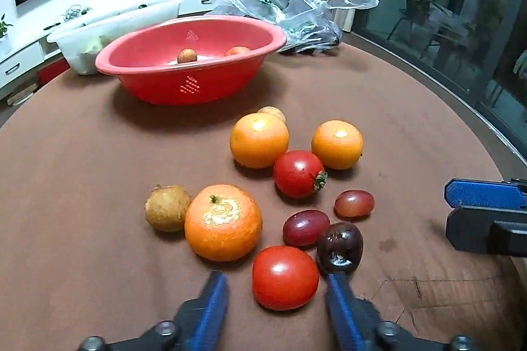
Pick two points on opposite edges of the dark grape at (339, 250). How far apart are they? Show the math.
Actual span: about 2.5 cm
Edge pixels: (316, 250), (363, 250)
Span in pixels = 363 - 316 = 47 px
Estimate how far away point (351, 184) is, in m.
0.18
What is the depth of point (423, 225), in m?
0.17
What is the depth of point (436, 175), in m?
0.20
